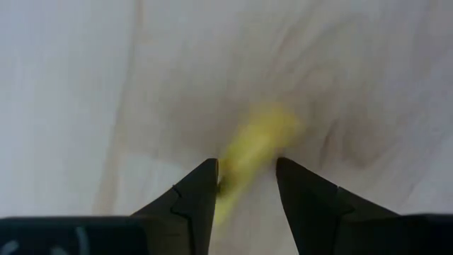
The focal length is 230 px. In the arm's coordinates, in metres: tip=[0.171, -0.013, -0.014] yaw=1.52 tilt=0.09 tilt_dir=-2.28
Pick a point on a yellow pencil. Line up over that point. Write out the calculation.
Yellow pencil: at (249, 144)
Where the gripper would land: (249, 163)
Gap right in the picture ≈ -0.001 m
Gap up in the picture ≈ 0.010 m
Picture right, in the arm's axes = (cos(yaw), sin(yaw)) = (cos(1.52), sin(1.52)) = (0.051, 0.999)
Picture up, in the arm's axes = (-sin(yaw), cos(yaw)) = (-0.999, 0.051)
Move = gap right × picture right + gap up × picture up = -0.001 × (0.051, 0.999) + 0.010 × (-0.999, 0.051) = (-0.010, 0.000) m
New position = tip + move = (0.171, -0.013) + (-0.010, 0.000) = (0.161, -0.013) m
Length of the move = √((-0.010)² + 0.000²) = 0.010 m
Already lined up (within 0.02 m)? 0.010 < 0.02, so yes
